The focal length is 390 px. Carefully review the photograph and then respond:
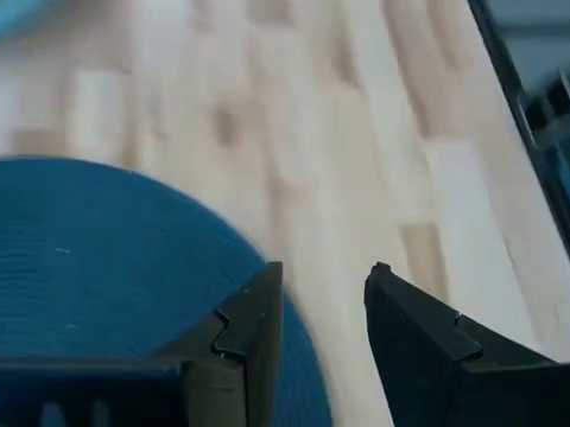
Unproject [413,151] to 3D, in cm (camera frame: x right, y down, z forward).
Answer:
(10.7, -5.2, 31.8)

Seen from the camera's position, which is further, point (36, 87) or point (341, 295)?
point (36, 87)

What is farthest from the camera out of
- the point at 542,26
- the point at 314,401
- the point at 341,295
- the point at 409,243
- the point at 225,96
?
the point at 542,26

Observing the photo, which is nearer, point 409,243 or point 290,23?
point 409,243

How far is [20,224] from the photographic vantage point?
255 millimetres

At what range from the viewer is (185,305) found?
9.77 inches

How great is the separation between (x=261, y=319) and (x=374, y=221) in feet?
0.755

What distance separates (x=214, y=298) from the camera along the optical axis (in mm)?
252

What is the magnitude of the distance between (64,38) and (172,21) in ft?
0.288

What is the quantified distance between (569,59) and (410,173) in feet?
0.778

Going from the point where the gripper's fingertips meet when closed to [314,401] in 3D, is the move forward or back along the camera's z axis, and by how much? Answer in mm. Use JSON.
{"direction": "forward", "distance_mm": 126}

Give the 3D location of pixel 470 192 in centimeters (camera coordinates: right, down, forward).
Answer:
(15.1, -1.7, 30.8)

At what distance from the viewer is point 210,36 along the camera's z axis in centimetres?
33.8

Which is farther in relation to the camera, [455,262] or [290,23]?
[290,23]

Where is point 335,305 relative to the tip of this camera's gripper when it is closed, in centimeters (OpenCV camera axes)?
(2.1, 4.3, 15.2)

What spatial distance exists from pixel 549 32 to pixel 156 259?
44.9cm

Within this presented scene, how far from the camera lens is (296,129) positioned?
31.2 centimetres

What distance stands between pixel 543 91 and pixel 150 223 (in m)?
0.335

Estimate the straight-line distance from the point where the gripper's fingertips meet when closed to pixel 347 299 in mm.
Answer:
162

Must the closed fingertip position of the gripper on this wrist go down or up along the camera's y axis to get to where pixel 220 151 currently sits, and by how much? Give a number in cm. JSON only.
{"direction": "up", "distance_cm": 6.8}

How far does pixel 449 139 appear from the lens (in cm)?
32.7

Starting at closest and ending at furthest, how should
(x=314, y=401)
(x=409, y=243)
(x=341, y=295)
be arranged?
(x=314, y=401), (x=341, y=295), (x=409, y=243)

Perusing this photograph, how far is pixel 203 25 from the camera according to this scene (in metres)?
0.341

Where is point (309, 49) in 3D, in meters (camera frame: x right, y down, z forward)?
(0.022, -0.148, 0.347)

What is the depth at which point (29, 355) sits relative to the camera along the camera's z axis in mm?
227

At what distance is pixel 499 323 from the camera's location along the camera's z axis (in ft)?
0.880

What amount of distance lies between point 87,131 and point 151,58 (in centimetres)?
8.3
